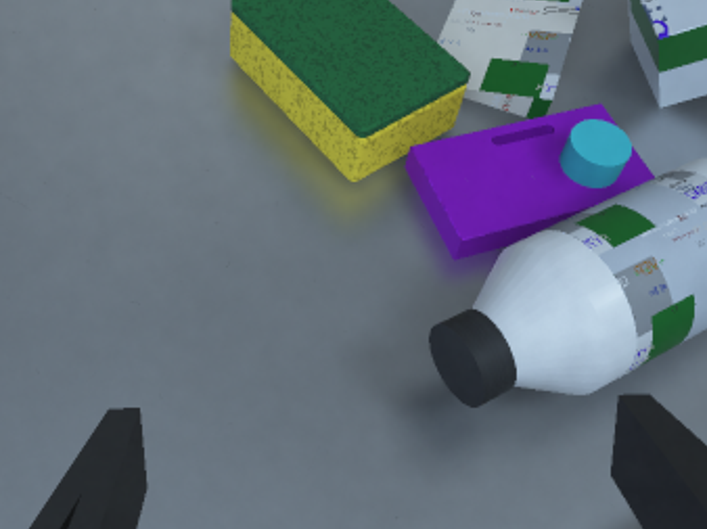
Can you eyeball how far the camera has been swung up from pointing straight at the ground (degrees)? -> 34
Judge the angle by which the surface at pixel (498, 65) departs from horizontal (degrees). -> 14
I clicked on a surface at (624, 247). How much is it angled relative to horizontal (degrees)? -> 2
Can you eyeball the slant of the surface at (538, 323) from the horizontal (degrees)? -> 35
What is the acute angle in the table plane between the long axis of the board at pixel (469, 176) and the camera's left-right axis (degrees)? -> 21
